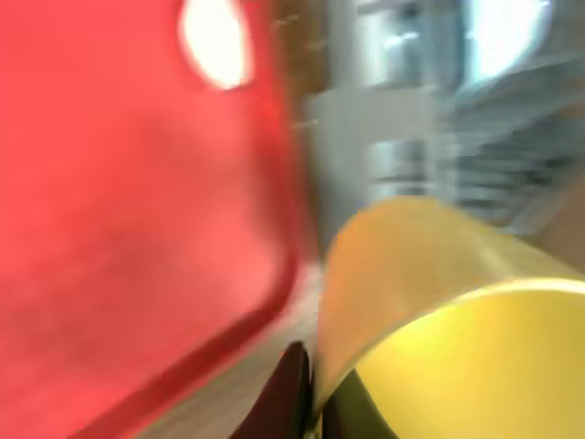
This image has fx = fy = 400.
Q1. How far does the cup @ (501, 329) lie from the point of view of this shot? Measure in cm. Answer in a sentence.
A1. From the look of it, the cup @ (501, 329) is 11.4 cm from the camera.

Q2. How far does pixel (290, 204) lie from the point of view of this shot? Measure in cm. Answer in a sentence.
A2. From the look of it, pixel (290, 204) is 29.0 cm from the camera.

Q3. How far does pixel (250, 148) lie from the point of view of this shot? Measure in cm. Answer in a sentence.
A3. From the look of it, pixel (250, 148) is 26.7 cm from the camera.

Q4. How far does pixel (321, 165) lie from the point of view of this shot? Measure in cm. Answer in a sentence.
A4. From the look of it, pixel (321, 165) is 31.8 cm from the camera.

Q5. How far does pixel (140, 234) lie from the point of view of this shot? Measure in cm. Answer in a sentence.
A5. From the look of it, pixel (140, 234) is 22.8 cm from the camera.

